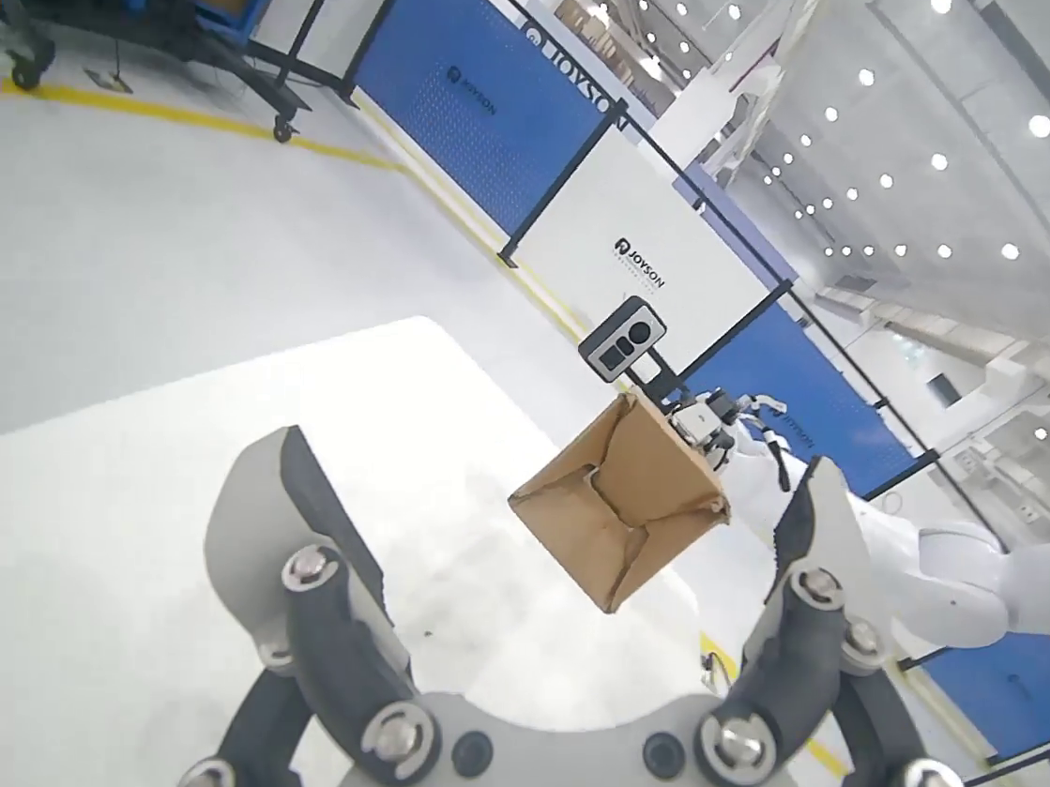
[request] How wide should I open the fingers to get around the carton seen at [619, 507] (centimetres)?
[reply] I'd put it at 8.7 centimetres.
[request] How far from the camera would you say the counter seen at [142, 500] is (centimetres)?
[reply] It's 25.3 centimetres away.
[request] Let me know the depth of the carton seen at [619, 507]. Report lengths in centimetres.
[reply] It's about 23.7 centimetres away.
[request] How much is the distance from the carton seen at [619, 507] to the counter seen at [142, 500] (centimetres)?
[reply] About 28.1 centimetres.
